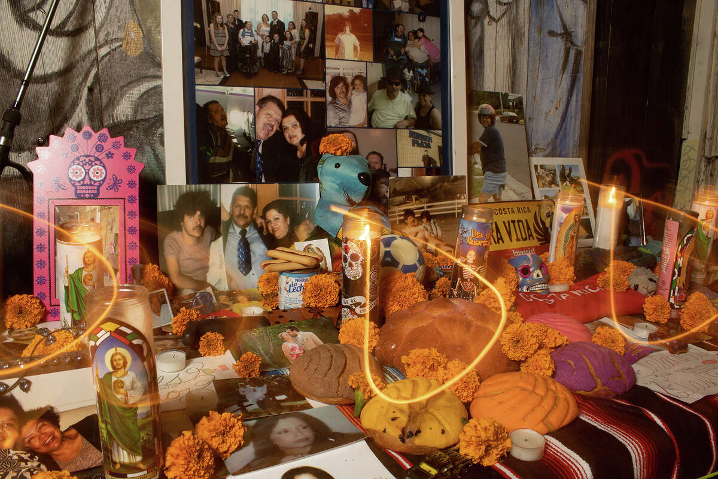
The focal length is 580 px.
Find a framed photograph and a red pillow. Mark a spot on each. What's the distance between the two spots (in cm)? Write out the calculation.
Framed photograph: at (83, 218), depth ≈ 103.2 cm
Red pillow: at (580, 302), depth ≈ 111.6 cm
Offset across the image ≈ 93.7 cm
Depth offset = 111.6 - 103.2 = 8.4 cm
Straight-line distance = √(offset across the image² + depth offset²) = √(93.7² + 8.4²) = 94.1 cm
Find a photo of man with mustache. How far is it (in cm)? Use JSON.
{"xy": [189, 242], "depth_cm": 114.7}
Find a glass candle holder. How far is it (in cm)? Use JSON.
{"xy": [361, 264], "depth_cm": 95.0}
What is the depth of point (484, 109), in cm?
144.8
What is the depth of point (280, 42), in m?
1.184
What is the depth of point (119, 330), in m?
0.615
